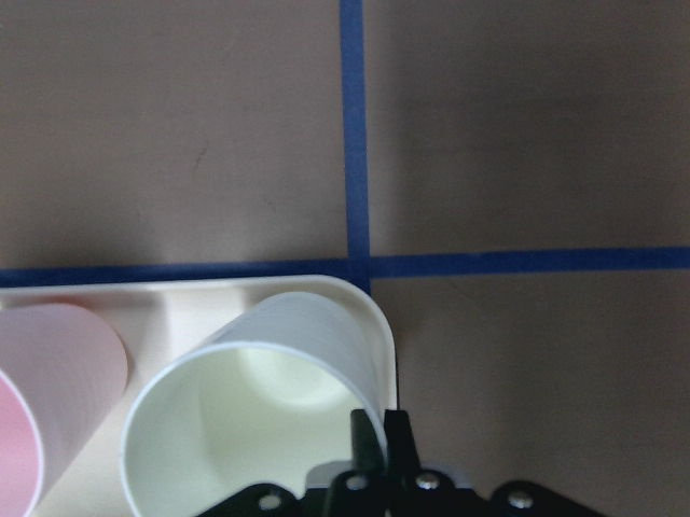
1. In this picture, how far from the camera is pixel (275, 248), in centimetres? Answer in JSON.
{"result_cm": 22.3}
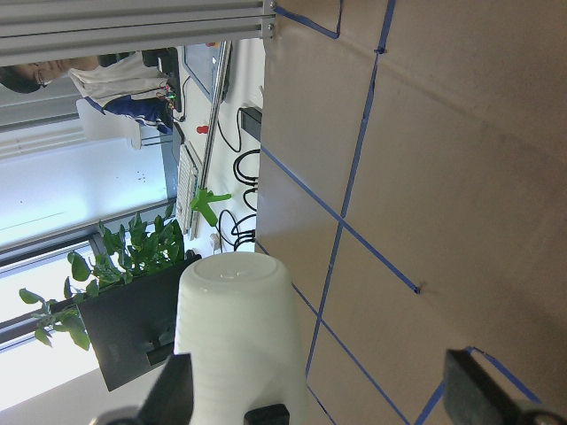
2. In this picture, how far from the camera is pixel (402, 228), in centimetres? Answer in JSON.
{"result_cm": 51.8}
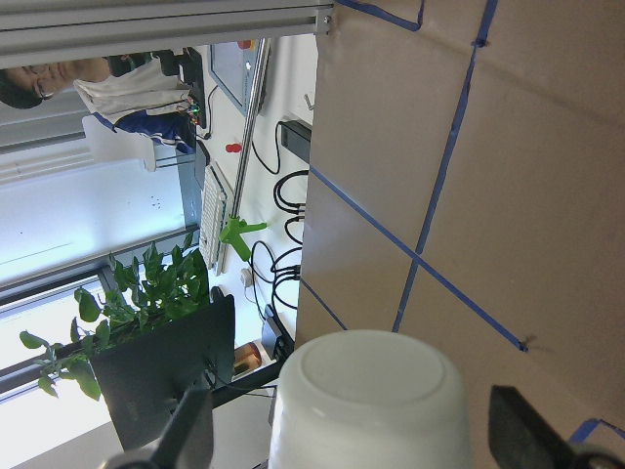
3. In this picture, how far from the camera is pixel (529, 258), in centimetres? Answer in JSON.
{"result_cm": 42.4}
